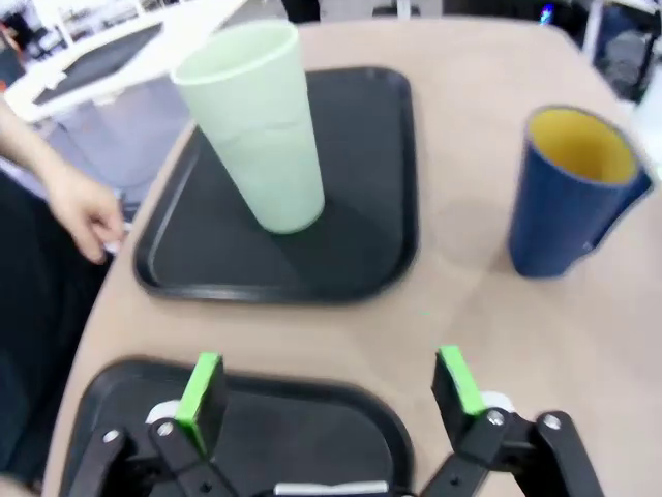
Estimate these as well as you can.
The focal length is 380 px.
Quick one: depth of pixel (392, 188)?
Approximately 333 mm
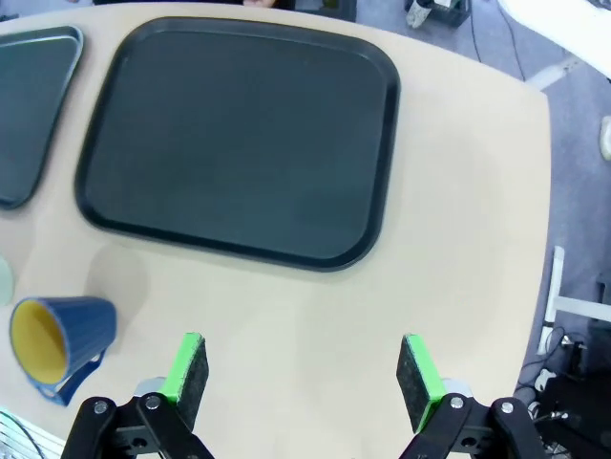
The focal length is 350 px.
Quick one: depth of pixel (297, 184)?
Approximately 355 mm
